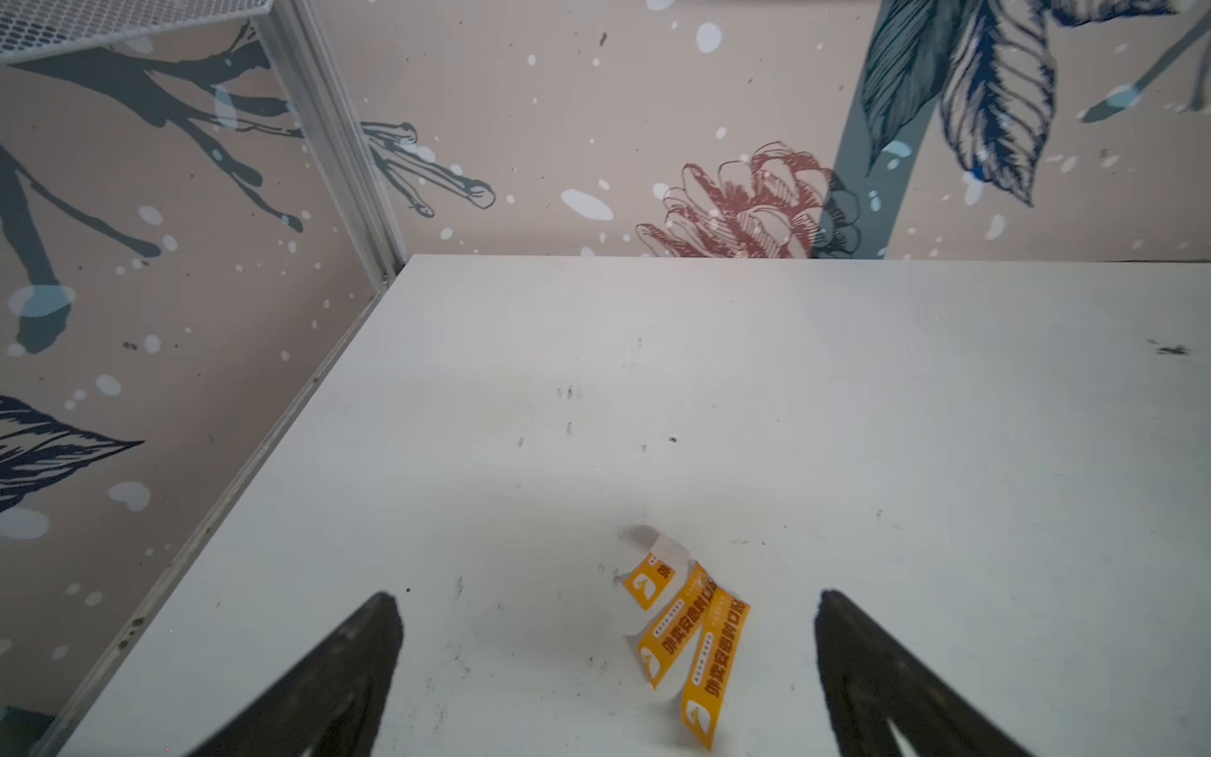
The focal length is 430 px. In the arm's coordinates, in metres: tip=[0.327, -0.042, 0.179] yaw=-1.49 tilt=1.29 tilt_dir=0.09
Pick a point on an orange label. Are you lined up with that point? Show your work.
Orange label: at (670, 634)
Going straight down, the gripper lands at: (612, 748)
Gap right in the picture: about 0.035 m
Gap up in the picture: about 0.047 m
Picture right, in the arm's axes = (cos(yaw), sin(yaw)) = (cos(-1.49), sin(-1.49)) = (0.081, -0.997)
Picture up, in the arm's axes = (-sin(yaw), cos(yaw)) = (0.997, 0.081)
Move = gap right * picture right + gap up * picture up = 0.035 * (0.081, -0.997) + 0.047 * (0.997, 0.081) = (0.050, -0.031) m
Target = tip + move = (0.327, -0.042) + (0.050, -0.031) = (0.377, -0.073) m
Length of the move = sqrt(0.050^2 + (-0.031)^2) = 0.059 m
Lined up (within 0.02 m)? 0.059 >= 0.02, so no
